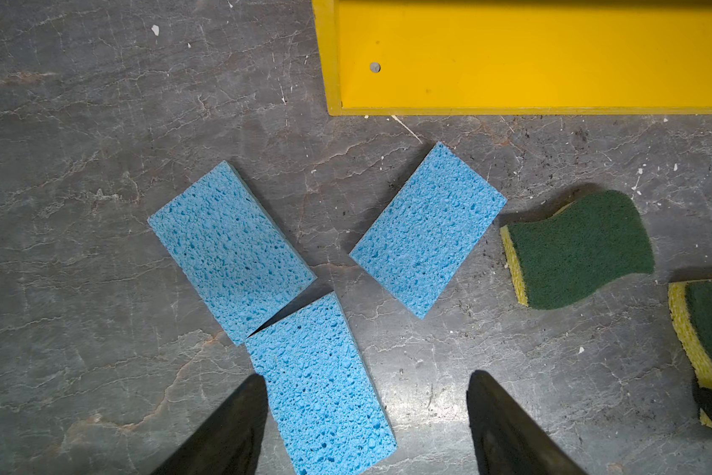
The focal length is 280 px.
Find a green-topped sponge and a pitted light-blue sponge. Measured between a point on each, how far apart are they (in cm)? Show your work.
Green-topped sponge: pixel (570, 252), depth: about 22.9 cm
Pitted light-blue sponge: pixel (246, 271), depth: about 22.3 cm
Offset across the image: about 25.9 cm
Depth offset = 22.9 - 22.3 = 0.6 cm
Total distance = sqrt(offset across the image^2 + depth offset^2) = sqrt(25.9^2 + 0.6^2) = 25.9 cm
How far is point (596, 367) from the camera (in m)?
0.24
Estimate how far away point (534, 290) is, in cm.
22.6
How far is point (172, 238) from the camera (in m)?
0.22
